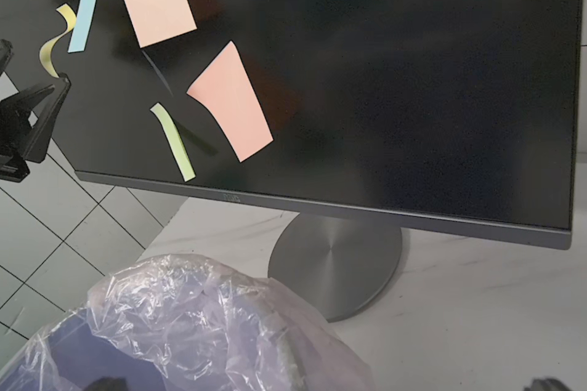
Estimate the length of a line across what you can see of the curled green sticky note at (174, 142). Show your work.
Real span ≈ 8.3 cm
Edges: (156, 103), (192, 178)
Span in the image = √((192 − 156)² + (178 − 103)²) = 83 px
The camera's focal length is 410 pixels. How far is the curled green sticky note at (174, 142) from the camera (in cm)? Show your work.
Distance = focal length × real span ÷ span in the image = 410 × 8.3 ÷ 83 = 41.0 cm
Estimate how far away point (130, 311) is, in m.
0.261
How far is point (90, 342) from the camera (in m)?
0.274
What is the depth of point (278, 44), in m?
0.293
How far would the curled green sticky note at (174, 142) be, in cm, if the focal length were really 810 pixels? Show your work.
Distance = focal length × real span ÷ span in the image = 810 × 8.3 ÷ 83 = 81.0 cm
